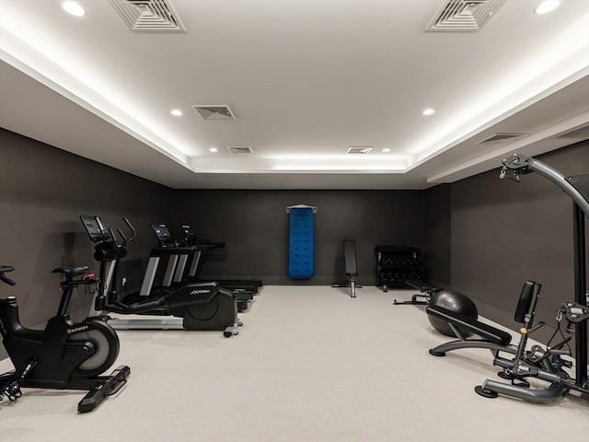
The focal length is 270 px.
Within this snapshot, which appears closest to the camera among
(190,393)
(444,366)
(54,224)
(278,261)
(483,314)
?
(190,393)

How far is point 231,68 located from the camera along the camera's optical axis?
232 cm

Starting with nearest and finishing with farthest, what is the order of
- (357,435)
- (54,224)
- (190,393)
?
(357,435), (190,393), (54,224)

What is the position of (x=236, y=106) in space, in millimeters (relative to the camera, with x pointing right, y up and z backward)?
(-651, 1297, -3023)

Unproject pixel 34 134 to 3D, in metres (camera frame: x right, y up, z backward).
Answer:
(-2.87, 0.95, -2.95)

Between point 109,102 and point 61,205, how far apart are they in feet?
5.23

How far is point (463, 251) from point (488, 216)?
888 millimetres

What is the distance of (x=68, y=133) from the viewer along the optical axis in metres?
2.92

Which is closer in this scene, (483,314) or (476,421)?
(476,421)

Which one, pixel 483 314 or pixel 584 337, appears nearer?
pixel 584 337

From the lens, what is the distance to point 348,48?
206cm

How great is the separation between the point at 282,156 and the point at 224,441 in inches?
167

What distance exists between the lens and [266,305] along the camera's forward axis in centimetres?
487

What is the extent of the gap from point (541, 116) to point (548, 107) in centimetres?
22

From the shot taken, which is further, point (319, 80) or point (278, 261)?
point (278, 261)

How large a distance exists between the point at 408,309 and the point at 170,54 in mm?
4836

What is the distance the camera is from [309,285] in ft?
21.6

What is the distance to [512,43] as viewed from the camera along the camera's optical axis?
2020 mm

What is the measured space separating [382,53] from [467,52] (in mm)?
681

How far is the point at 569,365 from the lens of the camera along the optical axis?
2.23 meters

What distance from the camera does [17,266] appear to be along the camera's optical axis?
288 cm

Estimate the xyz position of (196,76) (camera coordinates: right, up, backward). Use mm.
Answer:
(-899, 1320, -2449)

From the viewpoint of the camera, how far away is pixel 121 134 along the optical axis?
3.04 m
